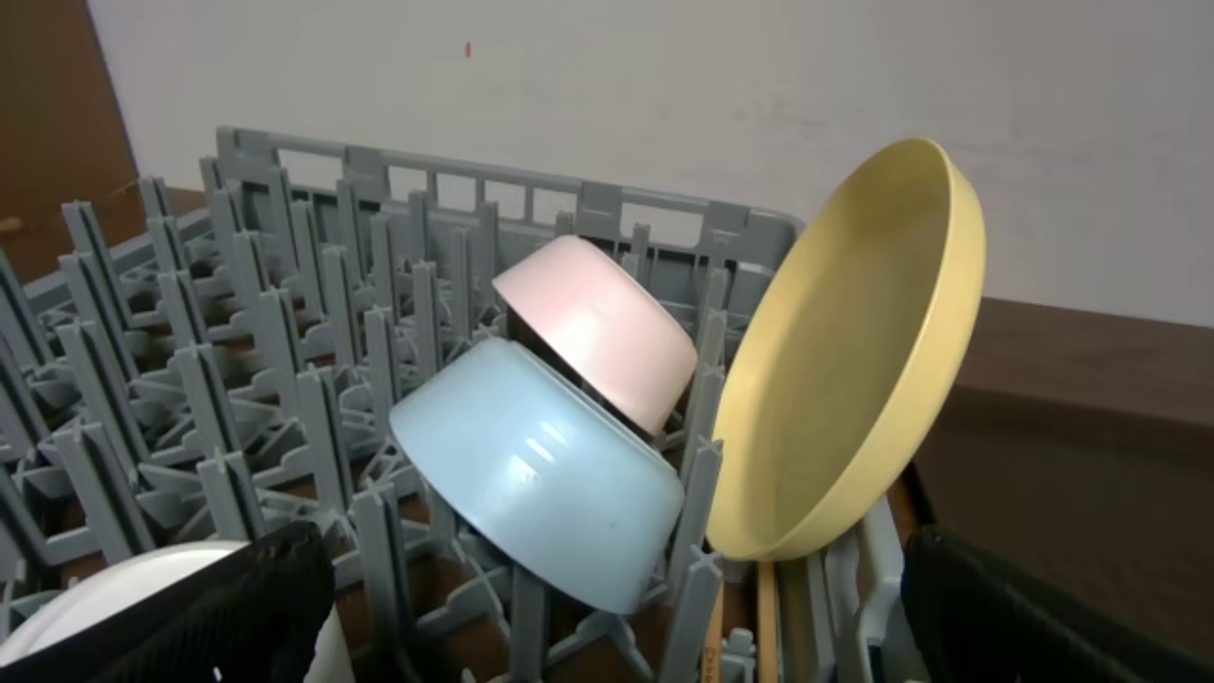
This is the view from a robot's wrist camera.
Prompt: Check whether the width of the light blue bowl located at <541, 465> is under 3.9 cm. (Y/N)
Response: N

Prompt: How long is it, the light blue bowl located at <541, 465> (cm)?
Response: Approx. 10.1 cm

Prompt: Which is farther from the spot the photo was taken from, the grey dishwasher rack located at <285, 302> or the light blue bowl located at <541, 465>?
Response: The grey dishwasher rack

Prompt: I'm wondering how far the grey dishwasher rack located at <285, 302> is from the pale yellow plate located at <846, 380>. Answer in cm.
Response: Approx. 27.4 cm

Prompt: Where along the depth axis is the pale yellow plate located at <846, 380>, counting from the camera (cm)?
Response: Approx. 28.2 cm

